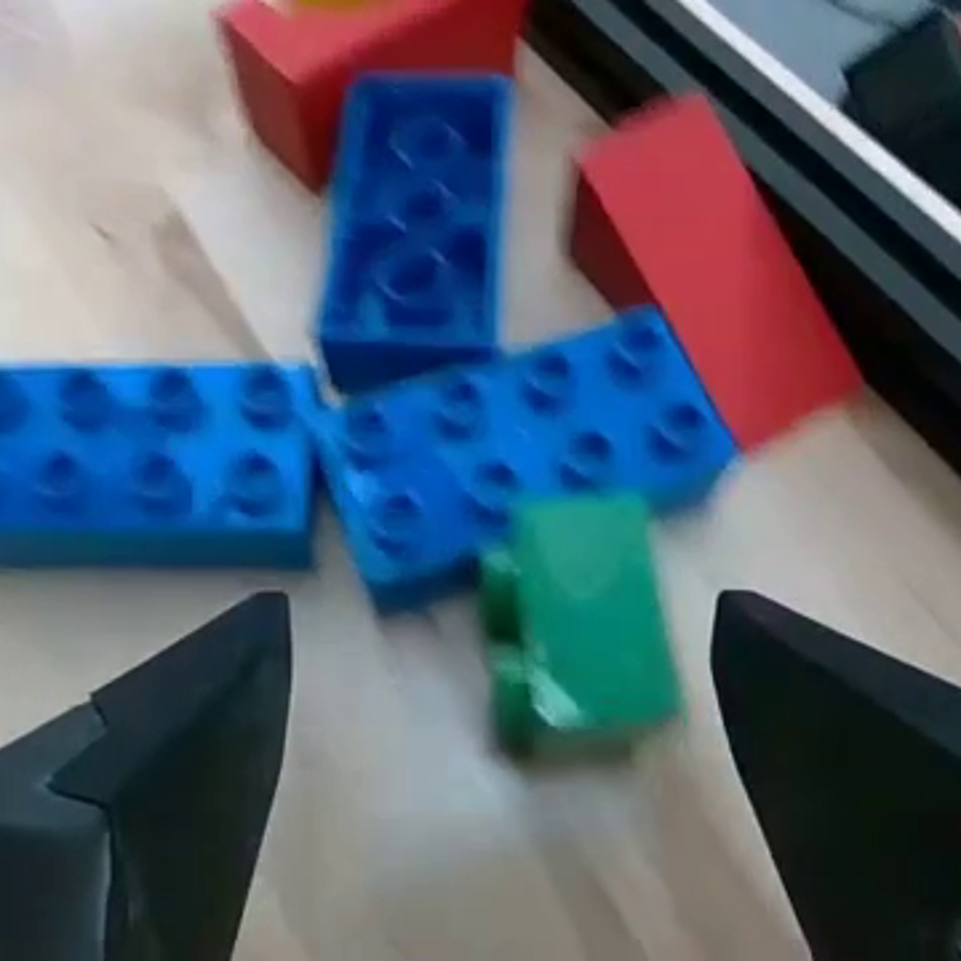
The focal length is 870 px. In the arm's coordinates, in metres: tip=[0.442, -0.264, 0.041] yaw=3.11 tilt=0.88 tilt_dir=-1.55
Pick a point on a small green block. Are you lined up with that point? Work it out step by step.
Small green block: at (580, 628)
Spot straight below the gripper: (498, 670)
Offset right in the image ≈ 0.011 m
Offset up in the image ≈ 0.003 m
Image right, in the arm's axes = (cos(yaw), sin(yaw)) = (cos(3.11), sin(3.11)) = (-1.000, 0.032)
Image up, in the arm's axes = (-sin(yaw), cos(yaw)) = (-0.032, -1.000)
Move = offset right * image right + offset up * image up = 0.011 * (-1.000, 0.032) + 0.003 * (-0.032, -1.000) = (-0.011, -0.003) m
New position = tip + move = (0.442, -0.264) + (-0.011, -0.003) = (0.431, -0.267) m
Length of the move = sqrt((-0.011)^2 + (-0.003)^2) = 0.011 m
Lined up (within 0.02 m)? 0.011 < 0.02, so yes
